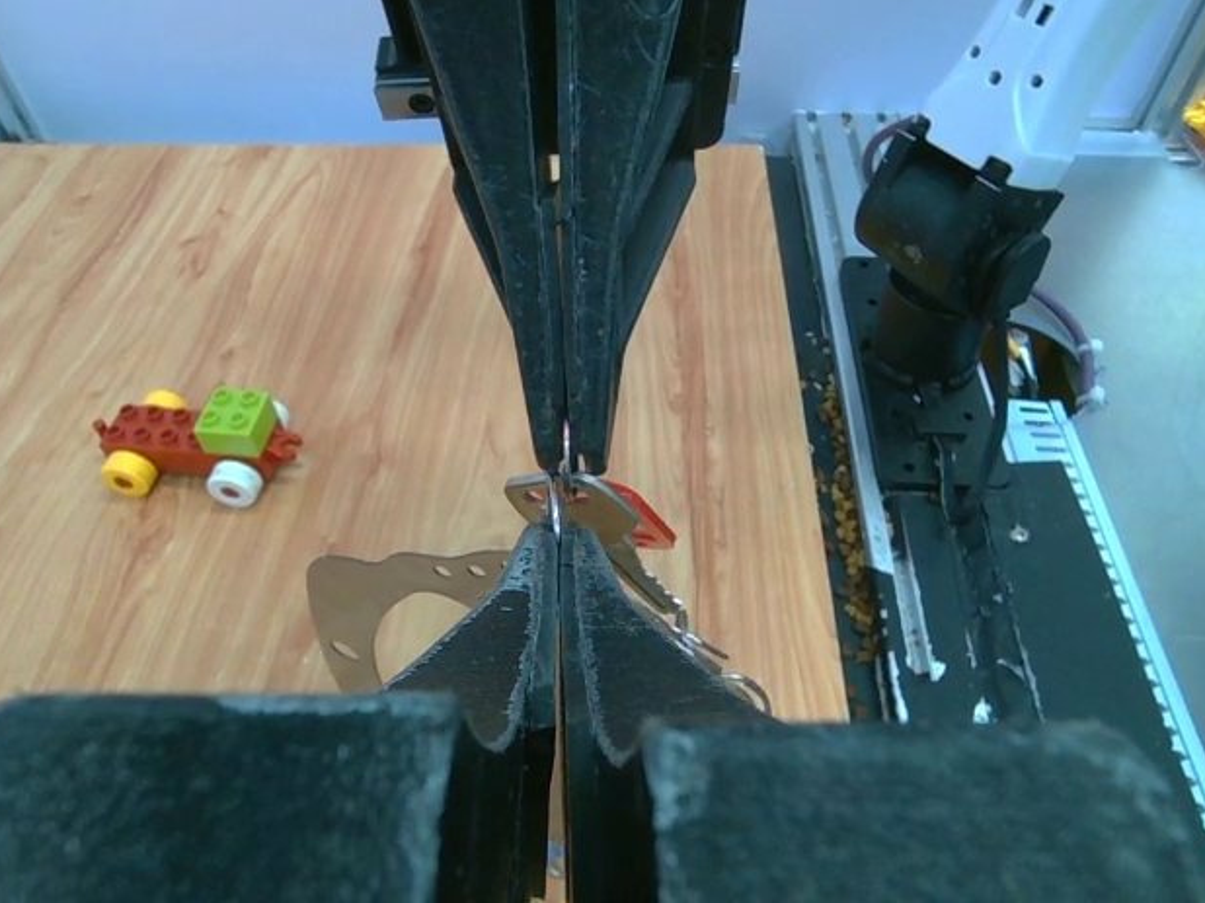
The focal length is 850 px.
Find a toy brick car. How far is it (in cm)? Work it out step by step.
Pixel: (229, 443)
Edge pixels: (97, 433), (297, 453)
Size in pixels = √((297 − 97)² + (453 − 433)²) = 201 px
Real size ≈ 11.2 cm
Distance = focal length × real size / size in pixels = 850 × 11.2 / 201 = 47.4 cm
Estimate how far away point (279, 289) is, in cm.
59.5
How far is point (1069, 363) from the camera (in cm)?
51.9
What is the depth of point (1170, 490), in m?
0.456
